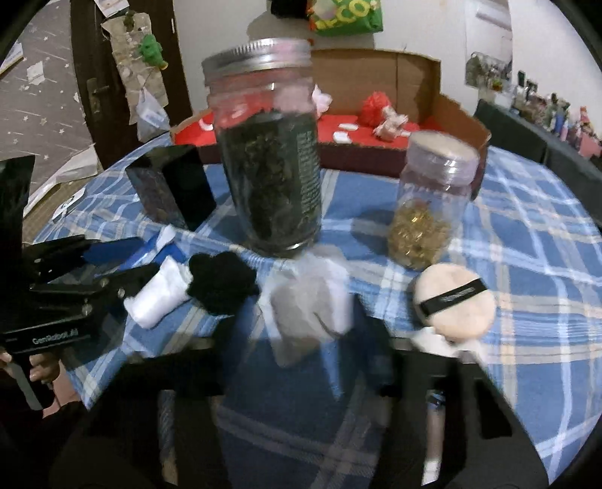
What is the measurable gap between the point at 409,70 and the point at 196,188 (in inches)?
15.76

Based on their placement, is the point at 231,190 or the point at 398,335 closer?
the point at 398,335

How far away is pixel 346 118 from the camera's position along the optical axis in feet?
1.257

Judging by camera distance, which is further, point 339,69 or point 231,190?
point 339,69

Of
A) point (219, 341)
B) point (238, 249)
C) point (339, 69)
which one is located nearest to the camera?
point (219, 341)

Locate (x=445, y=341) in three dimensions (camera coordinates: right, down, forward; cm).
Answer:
(7.0, 4.9, 8.7)

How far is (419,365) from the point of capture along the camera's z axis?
6.1cm

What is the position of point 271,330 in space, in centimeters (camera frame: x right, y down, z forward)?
(-1.5, 4.9, 11.7)

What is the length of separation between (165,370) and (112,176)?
0.467 meters

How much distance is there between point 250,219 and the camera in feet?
0.451

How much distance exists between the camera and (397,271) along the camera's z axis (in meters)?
0.136

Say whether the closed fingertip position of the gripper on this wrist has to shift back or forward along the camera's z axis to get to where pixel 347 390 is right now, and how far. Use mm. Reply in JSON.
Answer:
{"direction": "back", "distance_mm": 40}

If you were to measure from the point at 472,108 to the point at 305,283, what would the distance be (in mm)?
1358

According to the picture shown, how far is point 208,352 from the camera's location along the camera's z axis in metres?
0.072

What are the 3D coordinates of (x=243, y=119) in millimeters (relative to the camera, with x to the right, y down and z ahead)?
(-26, -55, 95)

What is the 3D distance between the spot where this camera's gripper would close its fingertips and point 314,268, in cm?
2.3

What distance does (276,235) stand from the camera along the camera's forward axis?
0.140 metres

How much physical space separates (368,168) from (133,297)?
0.703ft

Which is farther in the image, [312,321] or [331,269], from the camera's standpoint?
[331,269]

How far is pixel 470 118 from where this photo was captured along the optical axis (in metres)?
0.169

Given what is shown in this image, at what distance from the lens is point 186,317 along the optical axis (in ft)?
0.412

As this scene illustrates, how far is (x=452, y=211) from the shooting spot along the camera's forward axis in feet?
0.349

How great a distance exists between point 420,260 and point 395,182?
9.2cm

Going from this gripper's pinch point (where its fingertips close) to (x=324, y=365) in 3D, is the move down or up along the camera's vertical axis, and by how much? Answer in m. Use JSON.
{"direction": "down", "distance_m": 0.024}

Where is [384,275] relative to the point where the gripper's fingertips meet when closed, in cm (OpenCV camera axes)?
(5.1, -1.5, 0.6)

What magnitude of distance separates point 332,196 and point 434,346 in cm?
14.6

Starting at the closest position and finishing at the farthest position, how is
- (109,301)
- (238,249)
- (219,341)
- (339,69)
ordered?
(219,341), (109,301), (238,249), (339,69)
